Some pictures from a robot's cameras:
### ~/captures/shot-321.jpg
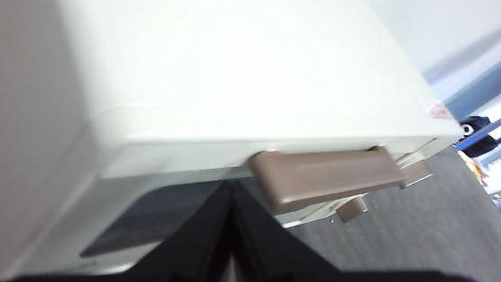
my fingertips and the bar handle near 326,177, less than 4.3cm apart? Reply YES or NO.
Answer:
NO
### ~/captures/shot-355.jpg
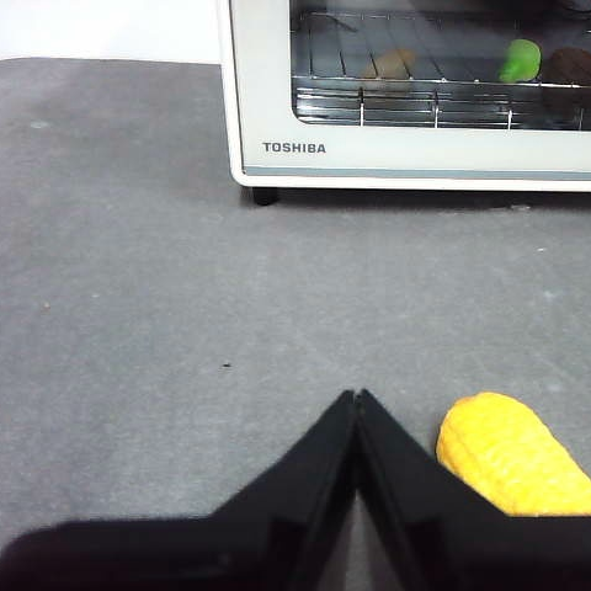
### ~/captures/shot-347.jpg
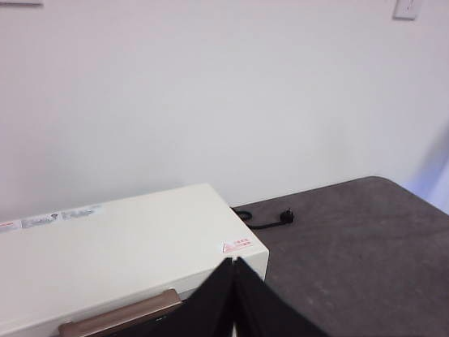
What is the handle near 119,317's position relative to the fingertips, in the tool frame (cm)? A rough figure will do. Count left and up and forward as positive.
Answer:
13, -21, 24
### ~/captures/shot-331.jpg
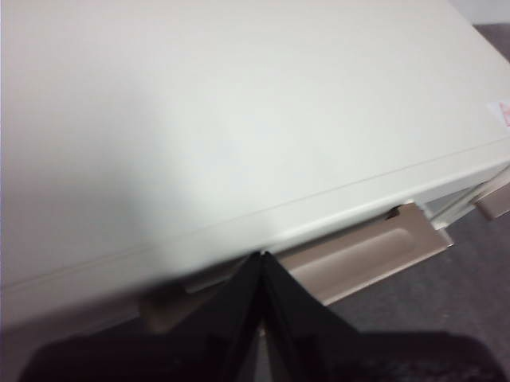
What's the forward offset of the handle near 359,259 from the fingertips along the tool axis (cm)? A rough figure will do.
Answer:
3
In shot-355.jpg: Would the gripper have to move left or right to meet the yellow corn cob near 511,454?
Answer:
right
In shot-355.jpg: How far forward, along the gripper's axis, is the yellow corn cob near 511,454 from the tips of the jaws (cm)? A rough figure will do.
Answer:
7
